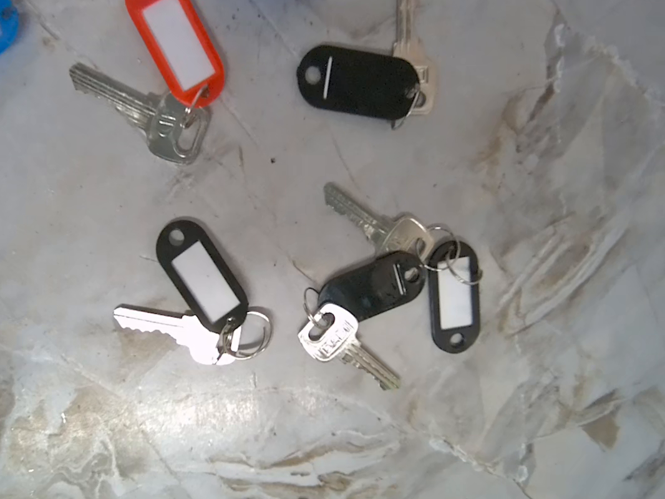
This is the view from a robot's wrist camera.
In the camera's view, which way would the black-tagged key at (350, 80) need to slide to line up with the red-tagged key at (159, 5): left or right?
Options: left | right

left

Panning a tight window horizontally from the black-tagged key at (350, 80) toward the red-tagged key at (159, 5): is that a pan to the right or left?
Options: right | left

left

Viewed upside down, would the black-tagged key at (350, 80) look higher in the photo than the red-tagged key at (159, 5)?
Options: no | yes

yes

